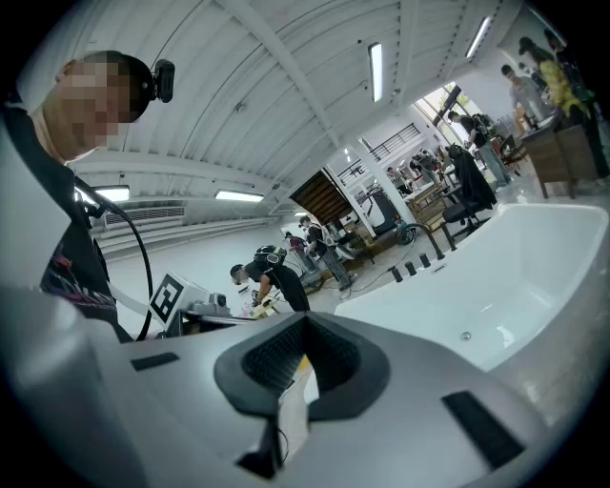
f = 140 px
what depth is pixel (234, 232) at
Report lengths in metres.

3.14

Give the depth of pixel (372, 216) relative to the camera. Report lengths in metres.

3.08

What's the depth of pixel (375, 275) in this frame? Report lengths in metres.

2.15

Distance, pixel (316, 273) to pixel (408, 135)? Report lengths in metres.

4.73

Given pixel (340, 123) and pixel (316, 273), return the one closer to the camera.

pixel (340, 123)

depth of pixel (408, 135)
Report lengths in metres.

3.02

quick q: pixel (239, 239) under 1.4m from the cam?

No

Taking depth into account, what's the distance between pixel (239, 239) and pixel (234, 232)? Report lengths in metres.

0.21

